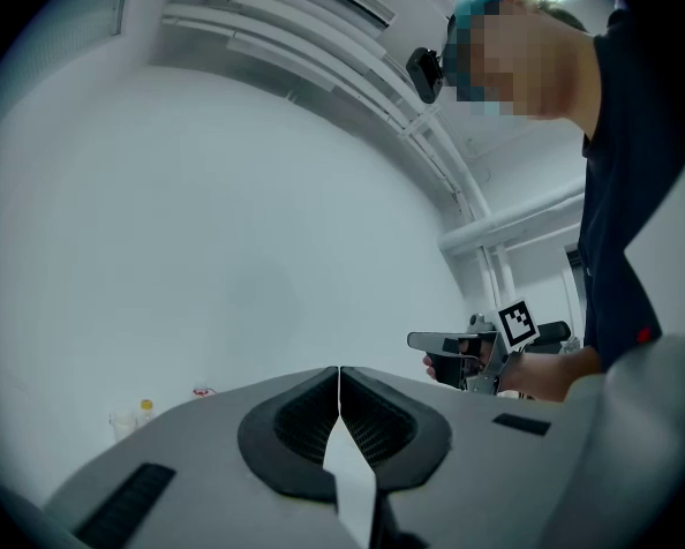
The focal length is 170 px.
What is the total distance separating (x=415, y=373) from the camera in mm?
866

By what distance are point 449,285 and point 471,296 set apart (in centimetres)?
51.9

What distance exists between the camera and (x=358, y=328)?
2.323ft

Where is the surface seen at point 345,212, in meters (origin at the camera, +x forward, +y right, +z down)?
(0.877, 0.016, -0.321)

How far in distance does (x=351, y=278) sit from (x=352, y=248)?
15.5 cm

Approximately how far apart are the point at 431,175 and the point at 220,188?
8.663 ft

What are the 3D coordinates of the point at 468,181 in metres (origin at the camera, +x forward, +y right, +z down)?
(1.434, 1.274, -0.947)

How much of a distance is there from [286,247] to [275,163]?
0.436 meters

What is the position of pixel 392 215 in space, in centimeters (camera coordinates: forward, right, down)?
(118.4, 35.6, -42.3)

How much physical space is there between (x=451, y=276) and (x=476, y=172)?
136.8 centimetres

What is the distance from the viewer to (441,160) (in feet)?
4.811

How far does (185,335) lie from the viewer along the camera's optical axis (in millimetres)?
345

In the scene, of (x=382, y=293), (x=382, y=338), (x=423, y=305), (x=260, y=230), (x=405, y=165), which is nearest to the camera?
(x=260, y=230)

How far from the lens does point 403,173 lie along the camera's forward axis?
1605mm

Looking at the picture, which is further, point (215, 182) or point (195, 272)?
point (215, 182)

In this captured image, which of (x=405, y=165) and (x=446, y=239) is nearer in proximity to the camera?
(x=446, y=239)

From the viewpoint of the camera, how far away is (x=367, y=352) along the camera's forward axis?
0.698 meters

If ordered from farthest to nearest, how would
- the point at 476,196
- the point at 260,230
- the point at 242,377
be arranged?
the point at 476,196
the point at 260,230
the point at 242,377

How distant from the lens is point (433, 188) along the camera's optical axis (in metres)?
2.134

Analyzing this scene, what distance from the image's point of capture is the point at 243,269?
0.500 meters

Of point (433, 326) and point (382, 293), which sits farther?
point (433, 326)

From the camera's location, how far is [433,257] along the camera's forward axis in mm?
1429

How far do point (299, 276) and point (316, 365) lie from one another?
12.54 inches
